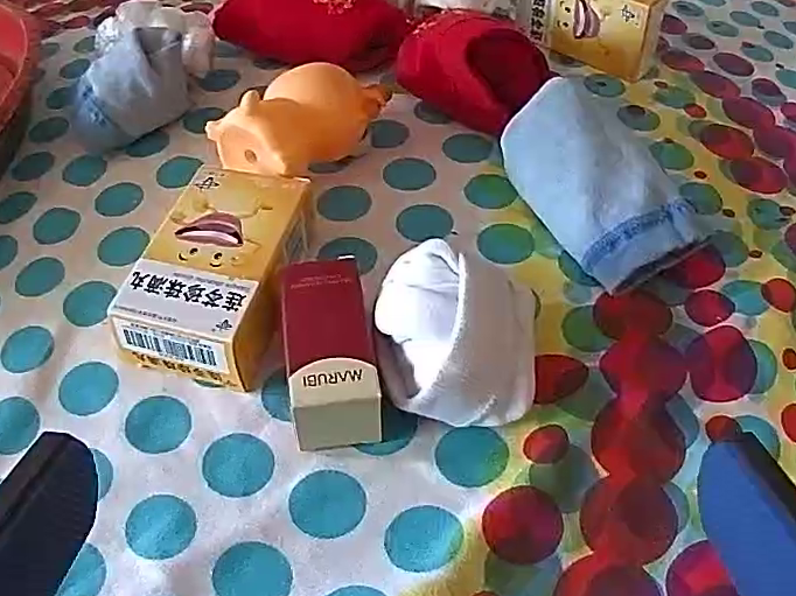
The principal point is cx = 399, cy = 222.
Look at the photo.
Prompt: What are the coordinates, in millimetres, of the white sock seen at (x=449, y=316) in a camera-centered frame with axes x right, y down, z forward?
Response: (16, 25, 219)

Prompt: x, y, z in millimetres of the orange toy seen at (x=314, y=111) relative to the camera (x right, y down, z forward)?
Response: (-36, -53, 308)

